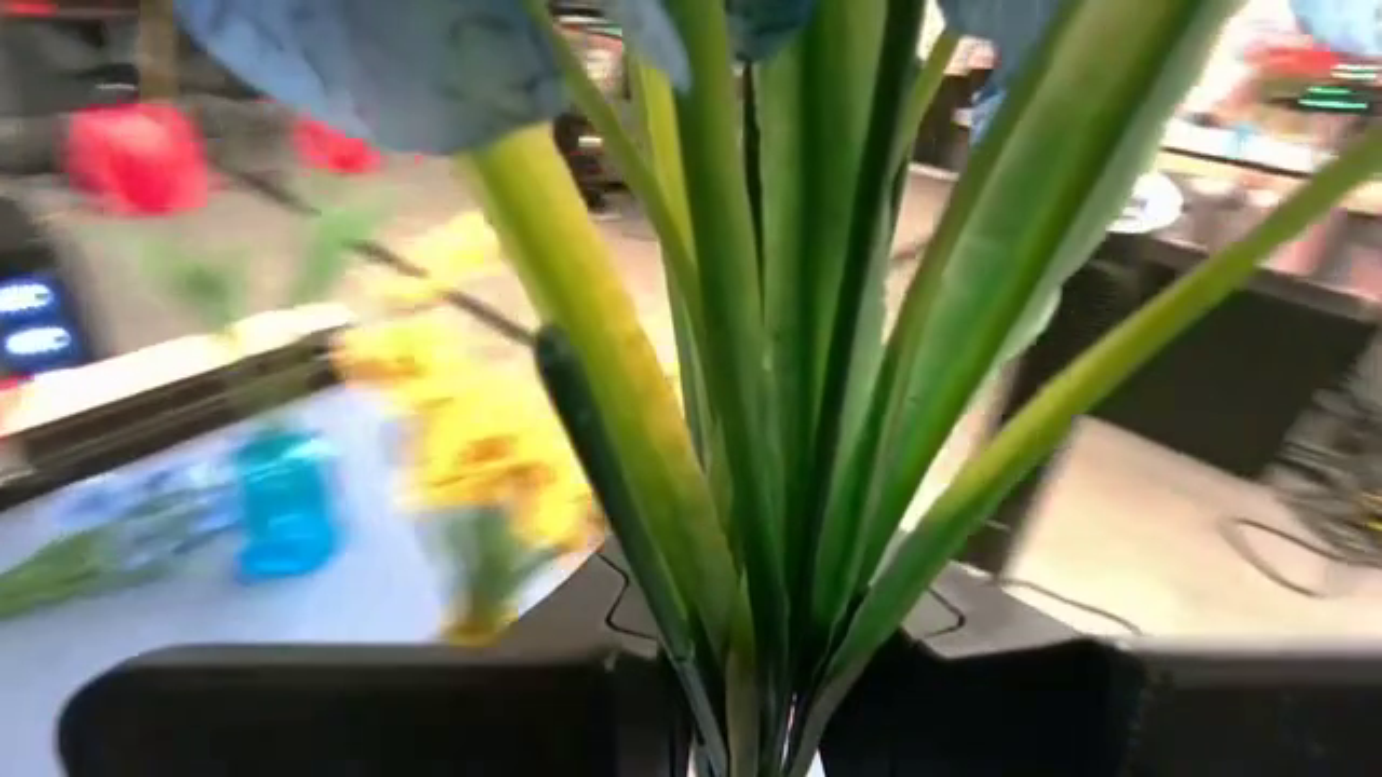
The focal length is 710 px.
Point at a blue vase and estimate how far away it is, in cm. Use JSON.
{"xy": [286, 456], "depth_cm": 46.7}
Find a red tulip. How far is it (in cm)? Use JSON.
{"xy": [137, 158], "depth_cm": 28.5}
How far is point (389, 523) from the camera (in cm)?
54.3
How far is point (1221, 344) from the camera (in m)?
2.088
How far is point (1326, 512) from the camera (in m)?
2.042
